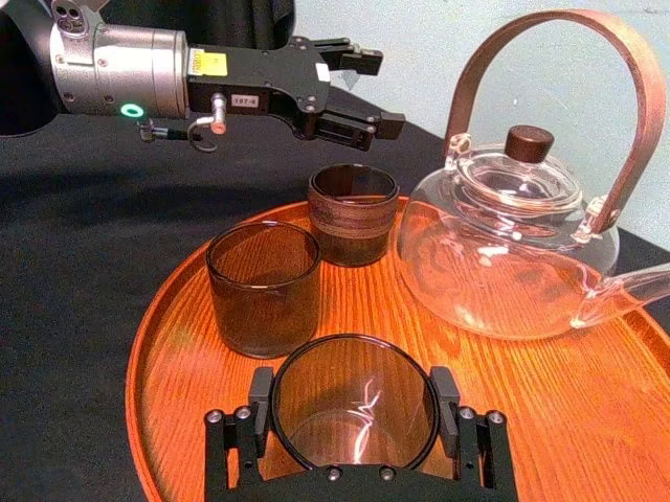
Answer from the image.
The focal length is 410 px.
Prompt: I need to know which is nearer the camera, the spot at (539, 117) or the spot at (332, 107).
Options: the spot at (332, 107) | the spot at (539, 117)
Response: the spot at (332, 107)

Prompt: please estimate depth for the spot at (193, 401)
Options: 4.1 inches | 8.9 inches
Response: 8.9 inches

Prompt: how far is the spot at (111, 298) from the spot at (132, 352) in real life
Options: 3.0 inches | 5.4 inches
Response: 3.0 inches

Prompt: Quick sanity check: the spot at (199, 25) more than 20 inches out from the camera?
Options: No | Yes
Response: Yes

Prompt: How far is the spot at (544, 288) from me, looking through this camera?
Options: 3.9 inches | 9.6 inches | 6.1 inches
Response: 9.6 inches

